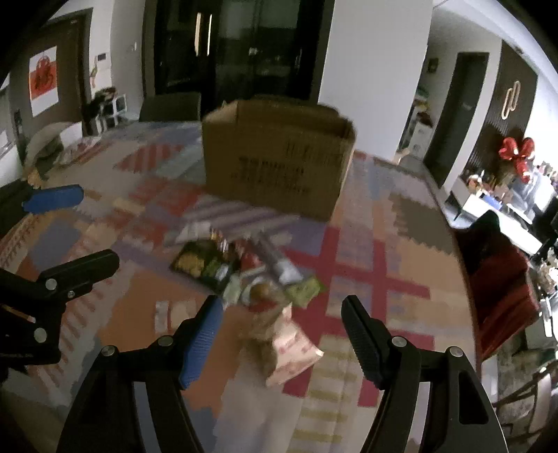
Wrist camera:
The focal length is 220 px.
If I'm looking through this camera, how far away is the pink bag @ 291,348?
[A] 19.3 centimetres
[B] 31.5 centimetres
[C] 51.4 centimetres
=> A
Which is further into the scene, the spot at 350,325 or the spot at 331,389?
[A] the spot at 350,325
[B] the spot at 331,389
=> B
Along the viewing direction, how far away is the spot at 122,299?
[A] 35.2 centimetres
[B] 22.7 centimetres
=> B
